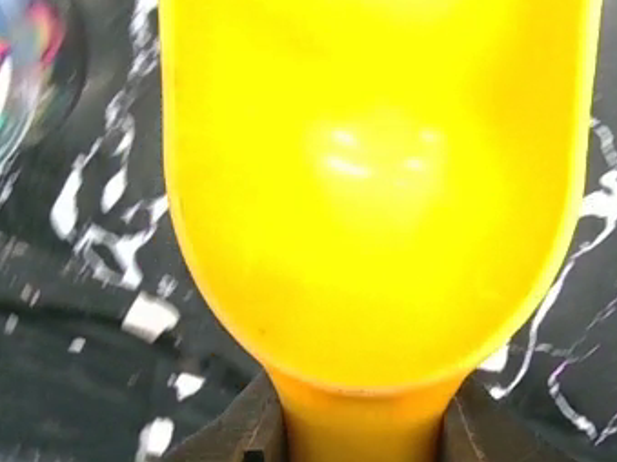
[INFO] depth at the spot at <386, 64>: 115 mm
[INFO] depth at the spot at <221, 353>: 333 mm
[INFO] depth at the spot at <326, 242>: 114 mm
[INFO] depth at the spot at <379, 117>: 117 mm
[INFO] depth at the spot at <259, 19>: 114 mm
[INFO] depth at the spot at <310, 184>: 116 mm
